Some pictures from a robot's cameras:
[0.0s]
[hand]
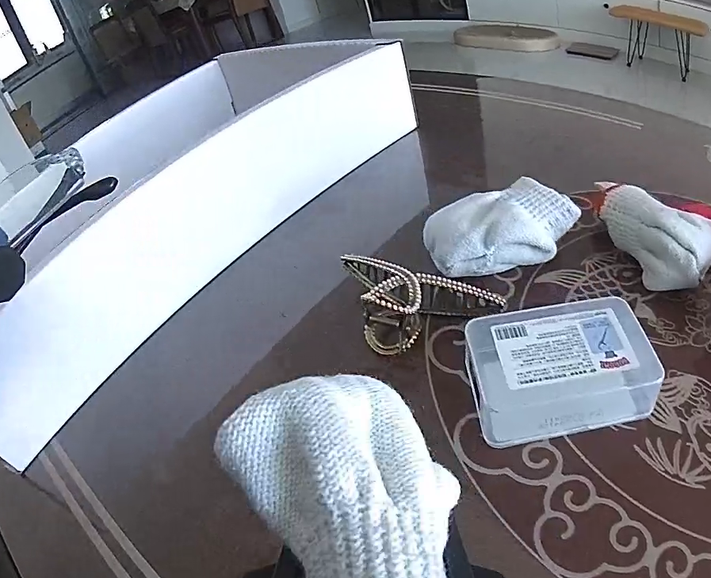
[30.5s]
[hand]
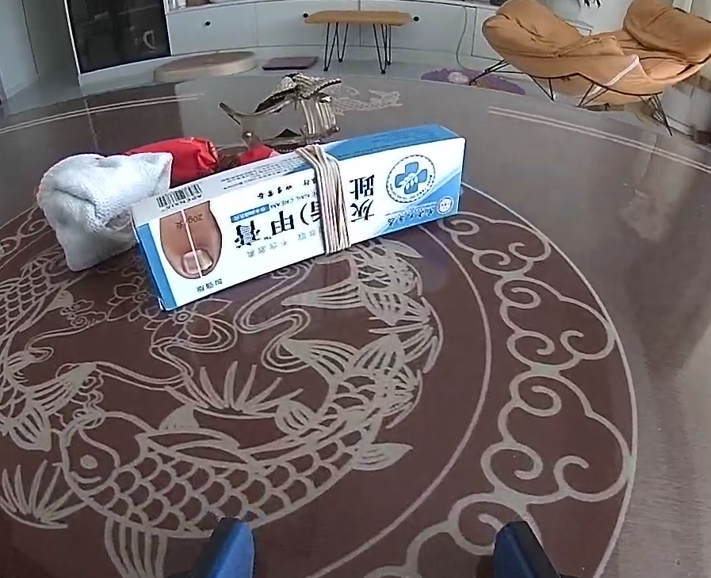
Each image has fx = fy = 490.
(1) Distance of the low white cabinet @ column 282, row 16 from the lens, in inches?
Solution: 95.2in
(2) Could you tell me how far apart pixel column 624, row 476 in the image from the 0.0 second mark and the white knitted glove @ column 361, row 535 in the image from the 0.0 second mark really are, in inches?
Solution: 6.5in
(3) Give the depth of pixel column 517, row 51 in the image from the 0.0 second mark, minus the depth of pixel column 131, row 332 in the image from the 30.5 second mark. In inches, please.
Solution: 85.7in
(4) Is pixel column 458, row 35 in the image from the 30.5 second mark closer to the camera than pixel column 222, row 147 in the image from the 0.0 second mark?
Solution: no
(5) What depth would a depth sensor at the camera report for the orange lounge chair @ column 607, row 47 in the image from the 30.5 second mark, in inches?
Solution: 48.8in
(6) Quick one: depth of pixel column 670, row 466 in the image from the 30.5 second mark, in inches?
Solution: 5.1in
